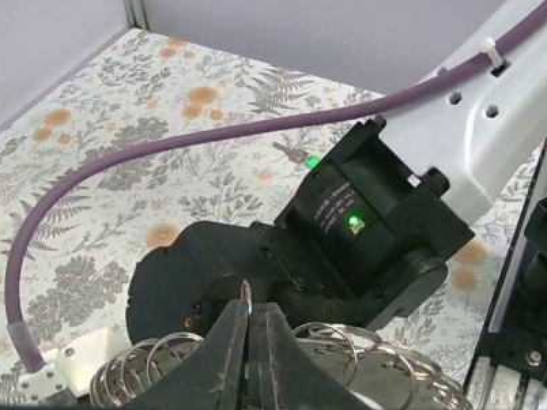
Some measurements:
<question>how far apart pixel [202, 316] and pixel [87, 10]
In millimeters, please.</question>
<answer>827 mm</answer>
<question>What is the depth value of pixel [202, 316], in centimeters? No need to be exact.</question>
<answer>22 cm</answer>
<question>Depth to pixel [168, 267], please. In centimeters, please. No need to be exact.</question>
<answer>24 cm</answer>
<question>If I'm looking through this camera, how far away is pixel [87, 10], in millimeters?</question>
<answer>904 mm</answer>
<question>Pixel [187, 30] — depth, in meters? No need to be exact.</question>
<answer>0.98 m</answer>
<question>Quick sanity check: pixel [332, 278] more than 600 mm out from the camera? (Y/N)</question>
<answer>N</answer>
